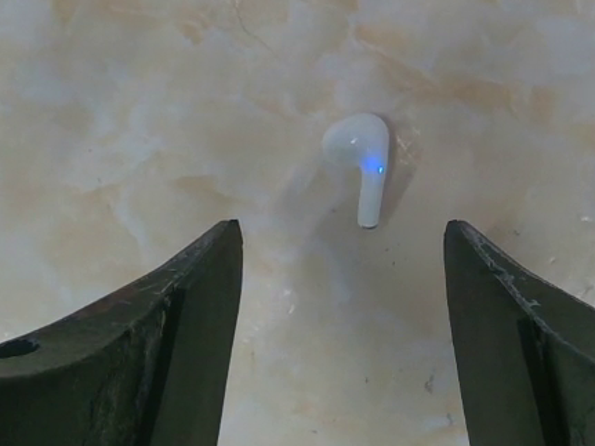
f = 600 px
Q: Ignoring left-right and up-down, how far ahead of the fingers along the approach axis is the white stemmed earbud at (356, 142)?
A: To be level with the white stemmed earbud at (356, 142), the gripper must still advance 3.2 cm.
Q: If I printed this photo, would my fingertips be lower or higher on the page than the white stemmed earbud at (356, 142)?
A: The fingertips are lower in the photo.
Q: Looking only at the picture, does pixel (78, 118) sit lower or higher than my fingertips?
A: Pixel (78, 118) is higher in the picture.
